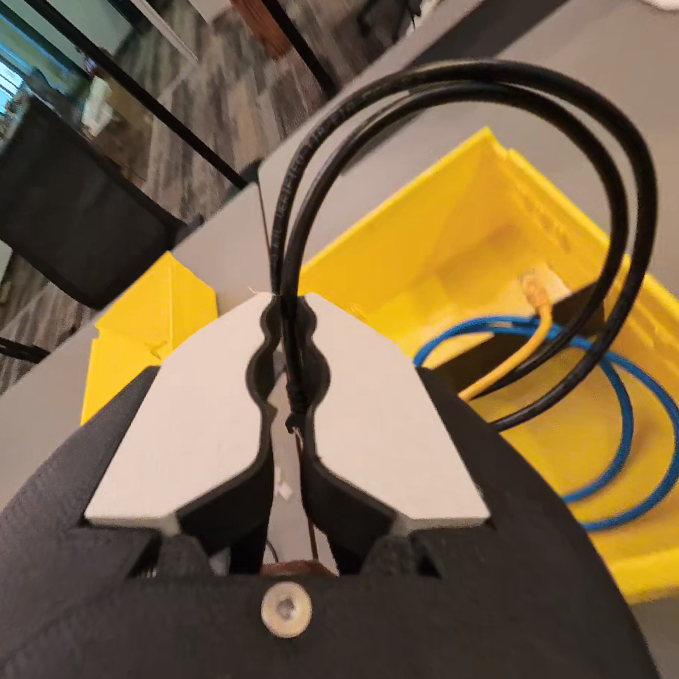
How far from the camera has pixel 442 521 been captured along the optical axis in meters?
0.066

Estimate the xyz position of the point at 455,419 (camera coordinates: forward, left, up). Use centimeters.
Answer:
(8.4, -2.2, -1.6)

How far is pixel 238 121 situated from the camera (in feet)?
8.173

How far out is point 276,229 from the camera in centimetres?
13.4

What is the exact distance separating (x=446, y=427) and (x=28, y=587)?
7.2 cm

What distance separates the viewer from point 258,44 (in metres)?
2.769

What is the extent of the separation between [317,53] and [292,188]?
2.624 metres

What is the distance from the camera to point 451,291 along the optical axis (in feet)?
1.331

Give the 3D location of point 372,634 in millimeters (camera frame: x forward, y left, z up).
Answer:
(48, -3, -34)

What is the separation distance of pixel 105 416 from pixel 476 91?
13.2 centimetres

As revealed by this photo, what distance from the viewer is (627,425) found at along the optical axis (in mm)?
284

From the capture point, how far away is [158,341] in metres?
0.690

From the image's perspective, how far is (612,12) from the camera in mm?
429

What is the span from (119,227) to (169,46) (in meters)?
4.582

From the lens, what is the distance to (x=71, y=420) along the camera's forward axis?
784mm

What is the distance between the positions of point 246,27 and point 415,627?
3.975m

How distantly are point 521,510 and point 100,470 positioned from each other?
0.230 ft

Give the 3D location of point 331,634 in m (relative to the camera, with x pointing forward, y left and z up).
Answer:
(0.048, 0.001, -0.034)
